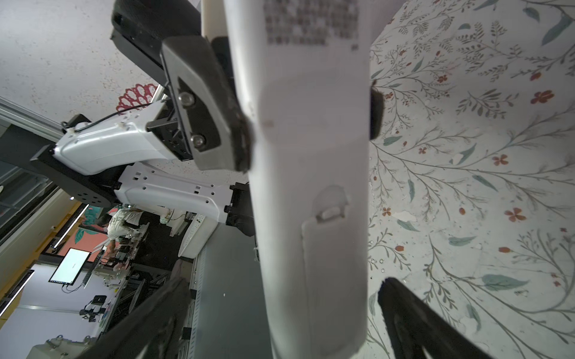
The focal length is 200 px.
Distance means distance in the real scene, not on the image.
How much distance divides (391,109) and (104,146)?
19.10 inches

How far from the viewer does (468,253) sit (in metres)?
0.222

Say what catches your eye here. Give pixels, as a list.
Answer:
- battery cover (333, 280)

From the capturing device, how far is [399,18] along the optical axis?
0.490 meters

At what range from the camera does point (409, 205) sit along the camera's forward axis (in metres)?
0.290

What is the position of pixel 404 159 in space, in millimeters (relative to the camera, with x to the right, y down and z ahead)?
(193, -22, 326)

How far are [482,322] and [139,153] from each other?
17.30 inches

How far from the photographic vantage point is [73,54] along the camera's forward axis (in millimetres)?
487

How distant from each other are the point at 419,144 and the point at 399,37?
0.957ft

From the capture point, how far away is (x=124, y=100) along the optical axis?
22.19 inches

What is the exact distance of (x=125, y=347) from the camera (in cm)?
5.9

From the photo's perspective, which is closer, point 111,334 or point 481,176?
point 111,334

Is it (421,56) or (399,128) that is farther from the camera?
(421,56)

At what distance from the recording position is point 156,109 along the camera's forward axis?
0.267m

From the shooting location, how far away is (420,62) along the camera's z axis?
383mm

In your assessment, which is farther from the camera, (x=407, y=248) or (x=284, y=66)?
(x=407, y=248)

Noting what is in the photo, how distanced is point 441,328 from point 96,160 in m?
0.425

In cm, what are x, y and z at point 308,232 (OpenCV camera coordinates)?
(0.8, 1.8, 6.7)
